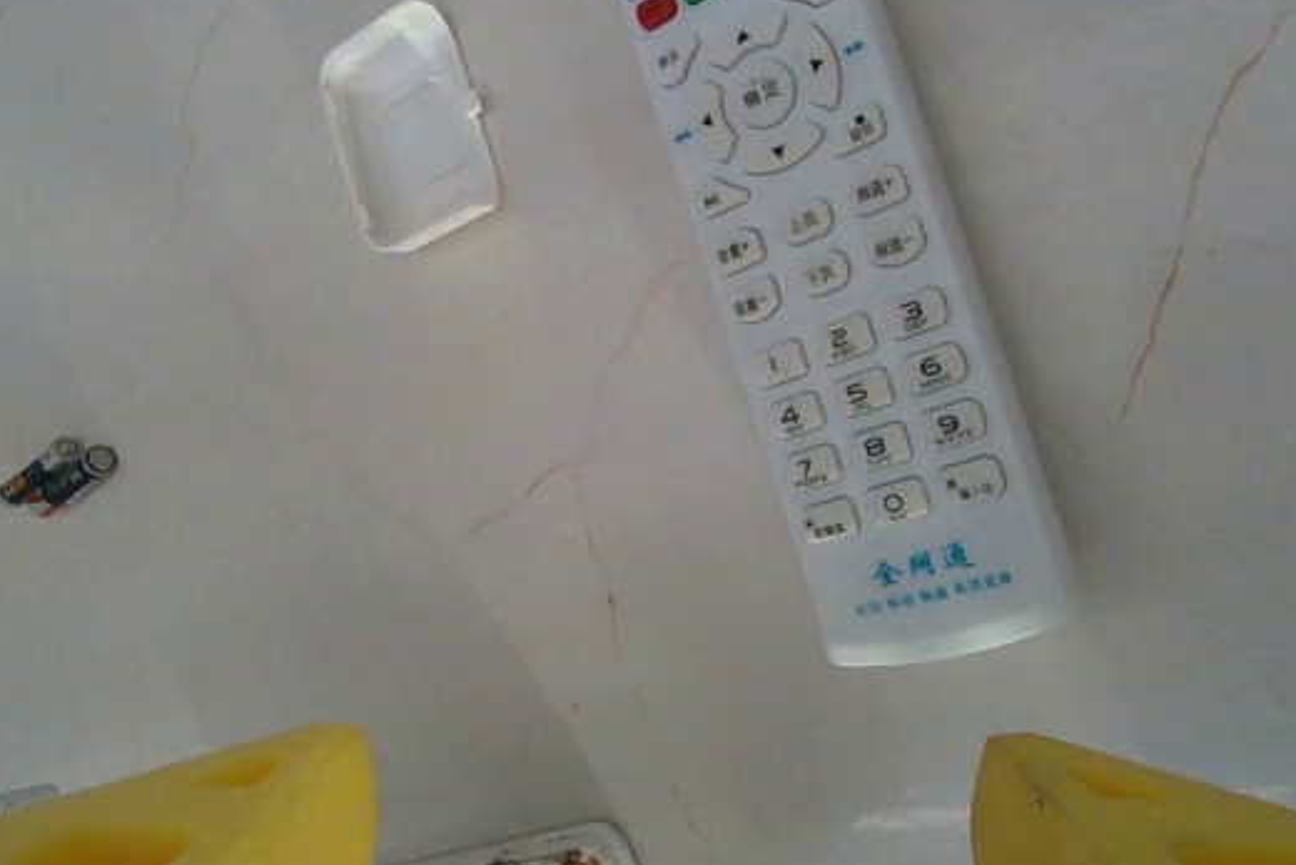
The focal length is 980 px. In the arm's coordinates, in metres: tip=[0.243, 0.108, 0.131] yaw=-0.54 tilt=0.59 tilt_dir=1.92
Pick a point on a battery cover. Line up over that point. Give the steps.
Battery cover: at (407, 158)
Going straight down, the gripper lands at: (917, 560)
Error right in the image ≈ -0.139 m
Error up in the image ≈ 0.084 m
Image right, in the arm's axes = (cos(yaw), sin(yaw)) = (cos(-0.54), sin(-0.54)) = (0.858, -0.514)
Image up, in the arm's axes = (-sin(yaw), cos(yaw)) = (0.514, 0.858)
Move = error right × image right + error up × image up = -0.139 × (0.858, -0.514) + 0.084 × (0.514, 0.858) = (-0.076, 0.144) m
Target = tip + move = (0.243, 0.108) + (-0.076, 0.144) = (0.167, 0.252) m
Distance to move = √((-0.076)² + 0.144²) = 0.163 m
Already lined up (within 0.02 m)? 0.163 ≥ 0.02, so no
